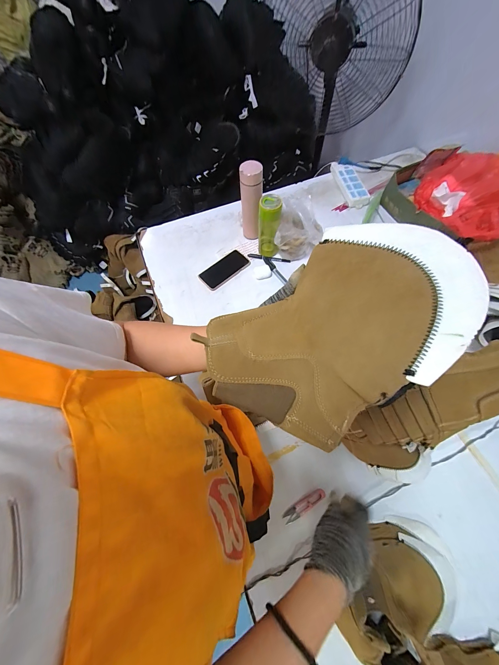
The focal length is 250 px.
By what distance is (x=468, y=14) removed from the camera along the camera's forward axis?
86.2 cm

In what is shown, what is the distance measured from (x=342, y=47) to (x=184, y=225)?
2.993 ft

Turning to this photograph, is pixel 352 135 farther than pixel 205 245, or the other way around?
pixel 352 135

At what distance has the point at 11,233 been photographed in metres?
1.595

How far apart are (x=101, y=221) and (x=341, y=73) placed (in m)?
1.486

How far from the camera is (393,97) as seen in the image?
3.499 ft

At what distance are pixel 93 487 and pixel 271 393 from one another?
5.87 inches

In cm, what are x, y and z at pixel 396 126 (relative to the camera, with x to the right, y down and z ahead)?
(69.3, -97.2, 119.0)

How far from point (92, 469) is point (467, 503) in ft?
2.372

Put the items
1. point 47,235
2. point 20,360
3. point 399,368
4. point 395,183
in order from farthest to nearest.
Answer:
point 47,235
point 395,183
point 399,368
point 20,360

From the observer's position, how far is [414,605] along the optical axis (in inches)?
17.11

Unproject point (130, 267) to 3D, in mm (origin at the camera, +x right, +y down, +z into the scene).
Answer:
(-759, -415, 1603)

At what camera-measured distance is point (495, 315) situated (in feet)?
1.892

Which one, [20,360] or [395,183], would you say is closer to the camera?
[20,360]

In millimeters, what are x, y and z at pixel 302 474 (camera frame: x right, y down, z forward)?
(121, 328, 579)

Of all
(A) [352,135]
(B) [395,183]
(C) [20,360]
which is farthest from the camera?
(A) [352,135]

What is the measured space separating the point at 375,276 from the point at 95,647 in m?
0.326

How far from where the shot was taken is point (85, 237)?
1671 millimetres

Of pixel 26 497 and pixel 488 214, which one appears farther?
pixel 488 214

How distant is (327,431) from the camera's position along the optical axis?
0.770 ft

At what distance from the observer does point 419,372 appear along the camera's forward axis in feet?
0.636

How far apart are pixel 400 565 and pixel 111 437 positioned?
57.3cm

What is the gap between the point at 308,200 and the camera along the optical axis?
0.854 m
